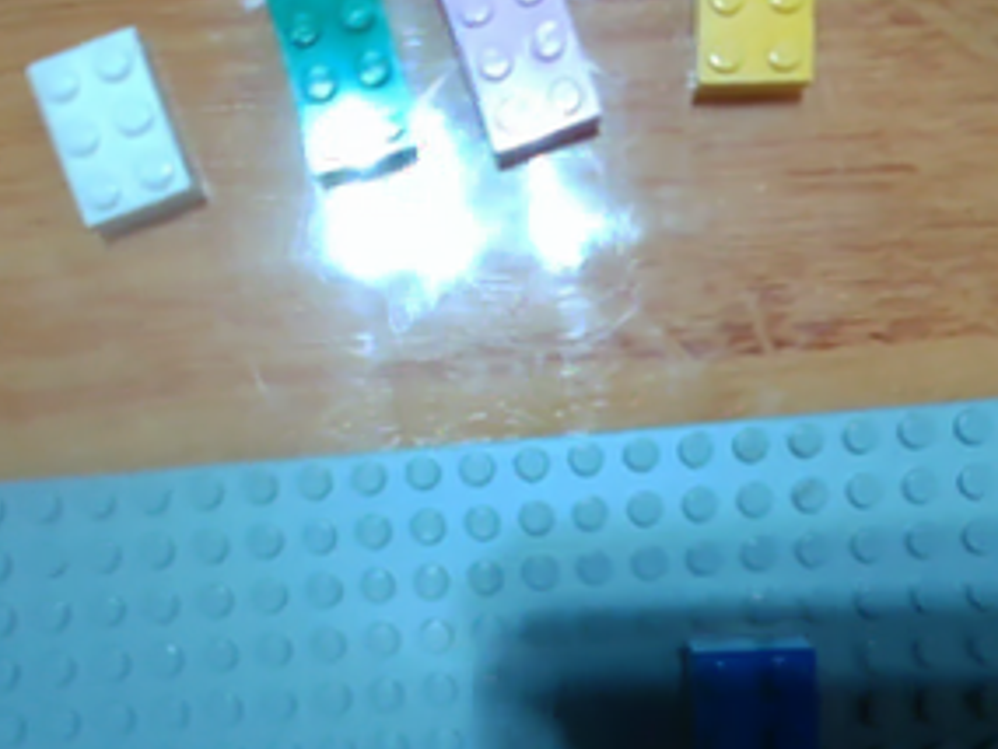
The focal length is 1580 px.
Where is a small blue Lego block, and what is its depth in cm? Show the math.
Position in the image: (758, 701)
Edge pixels: (695, 730), (817, 716)
Size in pixels = sqrt((817 - 695)**2 + (730 - 716)**2) = 123 px
Actual size ~ 1.7 cm
Distance = focal length * actual size / size in pixels = 1580 * 1.7 / 123 = 21.8 cm
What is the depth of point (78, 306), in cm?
23.6
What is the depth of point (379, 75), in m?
0.23
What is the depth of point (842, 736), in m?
0.23
